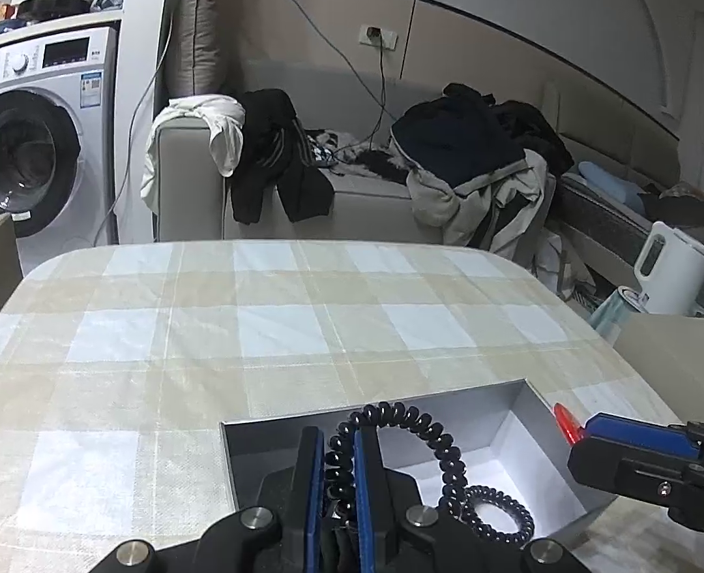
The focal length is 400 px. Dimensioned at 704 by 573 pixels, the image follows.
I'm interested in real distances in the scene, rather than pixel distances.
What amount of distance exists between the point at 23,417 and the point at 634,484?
33.9 cm

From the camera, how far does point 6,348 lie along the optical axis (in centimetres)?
24.7

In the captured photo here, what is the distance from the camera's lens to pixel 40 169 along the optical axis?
0.942 m

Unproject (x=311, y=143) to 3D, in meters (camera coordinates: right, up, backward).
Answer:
(-0.130, 0.484, -1.290)

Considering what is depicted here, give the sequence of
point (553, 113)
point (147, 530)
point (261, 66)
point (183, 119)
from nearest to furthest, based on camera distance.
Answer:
point (147, 530)
point (183, 119)
point (261, 66)
point (553, 113)

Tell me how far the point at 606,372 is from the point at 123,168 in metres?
1.294

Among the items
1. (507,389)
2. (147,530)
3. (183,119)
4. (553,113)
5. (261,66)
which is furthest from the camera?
(553,113)

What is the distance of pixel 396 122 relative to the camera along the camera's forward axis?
137.4 centimetres

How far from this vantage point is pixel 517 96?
6.171ft

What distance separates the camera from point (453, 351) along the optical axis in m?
0.356

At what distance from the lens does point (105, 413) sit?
0.726 ft

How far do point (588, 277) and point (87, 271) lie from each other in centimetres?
191.2

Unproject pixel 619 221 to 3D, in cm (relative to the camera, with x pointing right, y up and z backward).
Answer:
(128.3, 35.5, -161.2)

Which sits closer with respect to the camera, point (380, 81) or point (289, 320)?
point (289, 320)

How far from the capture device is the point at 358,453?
10.0 centimetres

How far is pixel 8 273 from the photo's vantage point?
383 millimetres

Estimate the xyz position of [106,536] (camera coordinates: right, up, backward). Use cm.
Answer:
(-12.8, -12.5, -14.9)

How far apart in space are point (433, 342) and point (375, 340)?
56 millimetres

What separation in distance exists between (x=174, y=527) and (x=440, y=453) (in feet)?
0.475

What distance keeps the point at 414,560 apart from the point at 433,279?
1.418 ft

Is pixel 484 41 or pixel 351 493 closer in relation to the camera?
pixel 351 493

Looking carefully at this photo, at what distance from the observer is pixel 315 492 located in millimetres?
83

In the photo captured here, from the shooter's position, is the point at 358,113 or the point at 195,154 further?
the point at 358,113
